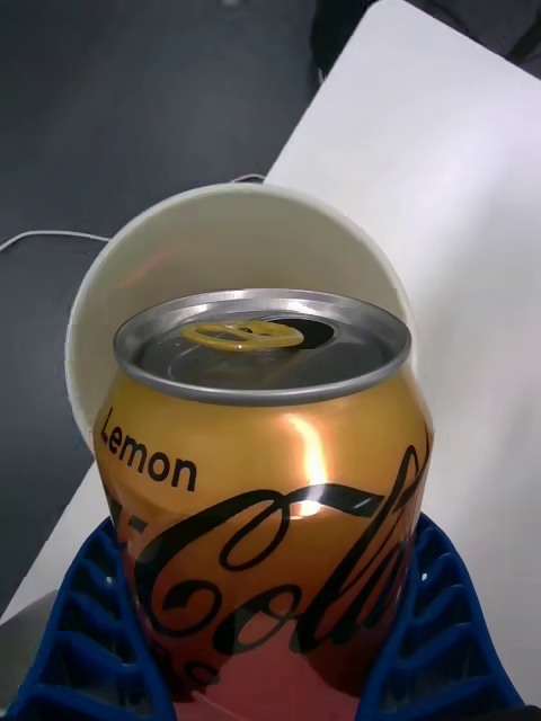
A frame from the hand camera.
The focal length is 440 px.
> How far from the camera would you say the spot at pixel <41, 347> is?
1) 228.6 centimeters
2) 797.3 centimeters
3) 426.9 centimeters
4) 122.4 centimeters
4)
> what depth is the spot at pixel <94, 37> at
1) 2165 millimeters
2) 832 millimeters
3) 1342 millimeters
3)
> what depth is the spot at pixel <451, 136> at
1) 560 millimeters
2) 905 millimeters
1)
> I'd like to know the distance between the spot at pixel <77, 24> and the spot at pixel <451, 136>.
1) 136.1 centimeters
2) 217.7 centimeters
1)
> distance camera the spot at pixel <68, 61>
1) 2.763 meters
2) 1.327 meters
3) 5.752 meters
2)
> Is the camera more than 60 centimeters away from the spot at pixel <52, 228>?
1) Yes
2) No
1)
